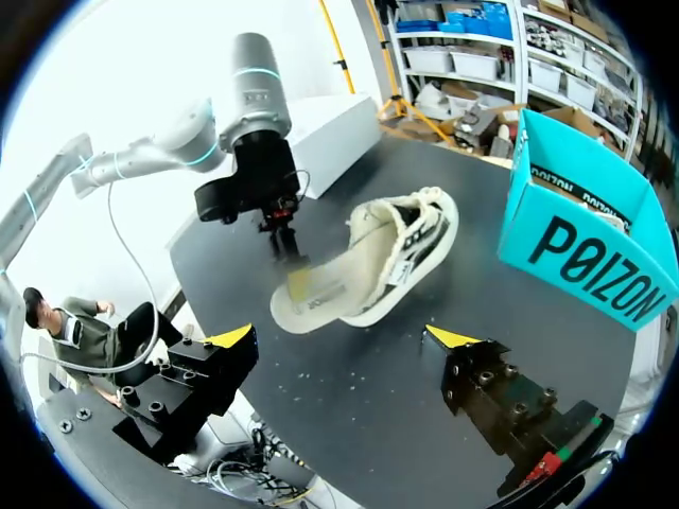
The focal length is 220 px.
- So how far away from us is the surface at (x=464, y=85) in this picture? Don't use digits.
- One hundred sixty centimetres
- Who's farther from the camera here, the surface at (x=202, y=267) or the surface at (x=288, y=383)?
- The surface at (x=202, y=267)
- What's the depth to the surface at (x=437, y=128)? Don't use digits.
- One hundred seventy-one centimetres
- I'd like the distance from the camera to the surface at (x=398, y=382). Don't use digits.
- Twenty-four centimetres
